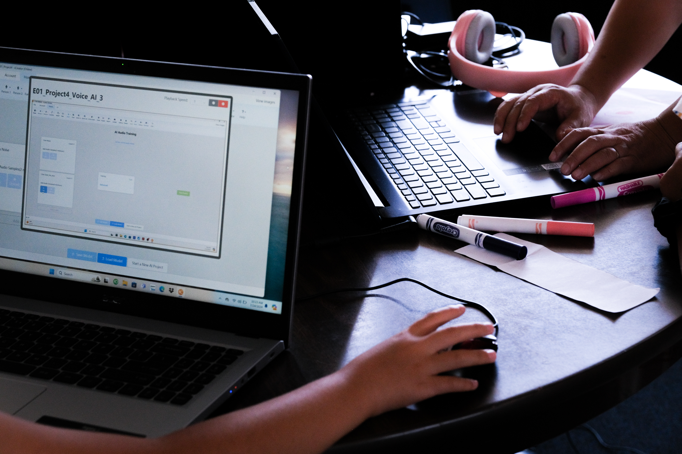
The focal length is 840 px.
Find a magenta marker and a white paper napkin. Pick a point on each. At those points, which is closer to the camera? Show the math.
Magenta marker: at (606, 191), depth ≈ 90.9 cm
White paper napkin: at (565, 276), depth ≈ 79.4 cm
Comparison: 79.4 < 90.9
Answer: white paper napkin
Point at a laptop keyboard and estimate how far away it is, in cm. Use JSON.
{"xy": [423, 156], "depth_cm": 98.5}
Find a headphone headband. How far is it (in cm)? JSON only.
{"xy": [510, 76], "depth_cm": 114.1}
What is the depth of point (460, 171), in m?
0.951
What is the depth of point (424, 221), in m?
0.869
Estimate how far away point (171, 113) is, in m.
0.737
